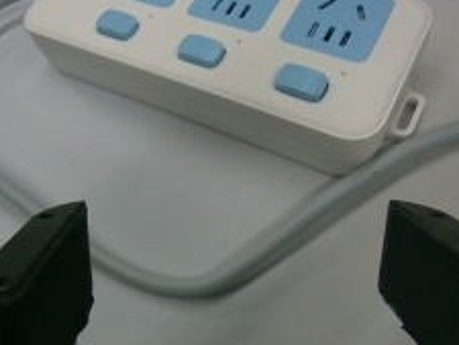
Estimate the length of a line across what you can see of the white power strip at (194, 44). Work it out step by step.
Real span ~ 17.1 cm
Endpoints: (30, 8), (416, 94)
Span in the image = sqrt((416 - 30)**2 + (94 - 8)**2) = 395 px
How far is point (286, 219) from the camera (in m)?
0.163
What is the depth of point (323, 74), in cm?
15.7
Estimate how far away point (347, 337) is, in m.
0.146
